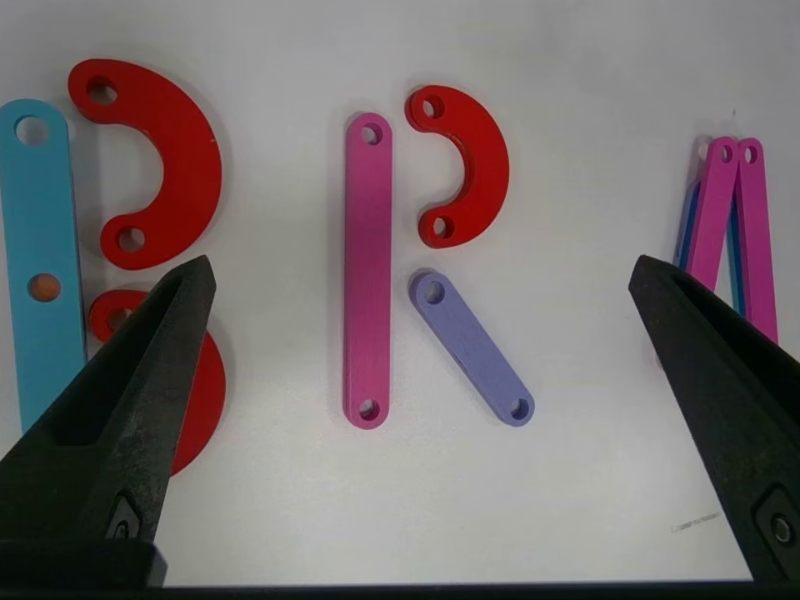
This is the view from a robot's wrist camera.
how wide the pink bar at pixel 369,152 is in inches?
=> 0.7 inches
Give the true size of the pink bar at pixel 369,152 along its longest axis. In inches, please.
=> 5.1 inches
